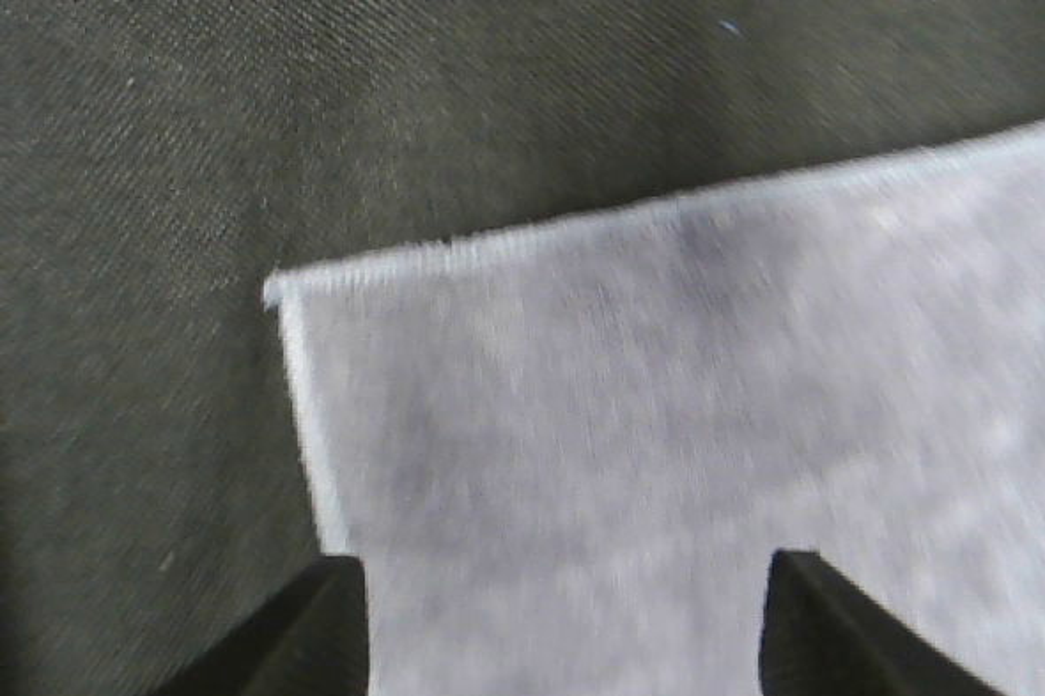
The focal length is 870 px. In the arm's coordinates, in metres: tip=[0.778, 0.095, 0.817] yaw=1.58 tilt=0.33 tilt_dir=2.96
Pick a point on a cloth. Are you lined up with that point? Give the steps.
Cloth: pixel (572, 424)
Spot straight below the gripper: (533, 509)
Error right in the image ≈ 0.009 m
Error up in the image ≈ 0.020 m
Image right, in the arm's axes = (cos(yaw), sin(yaw)) = (cos(1.58), sin(1.58)) = (-0.009, 1.000)
Image up, in the arm's axes = (-sin(yaw), cos(yaw)) = (-1.000, -0.009)
Move = error right · image right + error up · image up = 0.009 · (-0.009, 1.000) + 0.020 · (-1.000, -0.009) = (-0.020, 0.009) m
Goal = tip + move = (0.778, 0.095) + (-0.020, 0.009) = (0.758, 0.104) m
Length of the move = √((-0.020)² + 0.009²) = 0.022 m
Lined up (within 0.02 m)? 0.022 ≥ 0.02, so no
